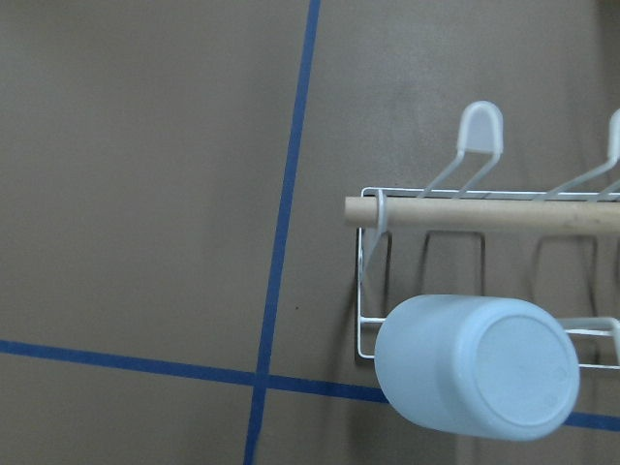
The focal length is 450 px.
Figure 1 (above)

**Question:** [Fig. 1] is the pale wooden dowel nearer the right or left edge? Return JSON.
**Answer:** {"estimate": "right"}

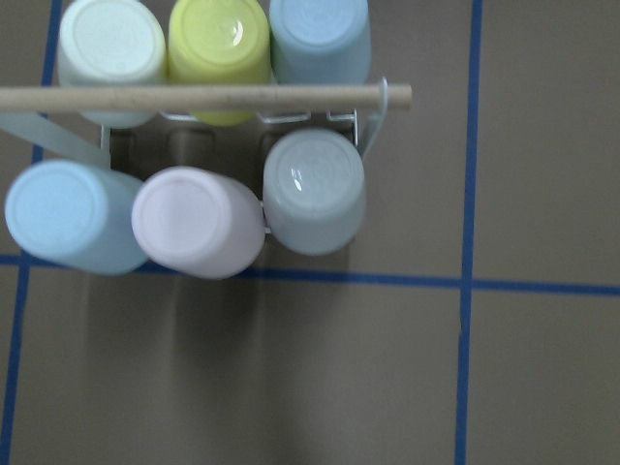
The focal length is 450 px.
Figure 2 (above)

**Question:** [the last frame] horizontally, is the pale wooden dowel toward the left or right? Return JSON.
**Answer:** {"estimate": "left"}

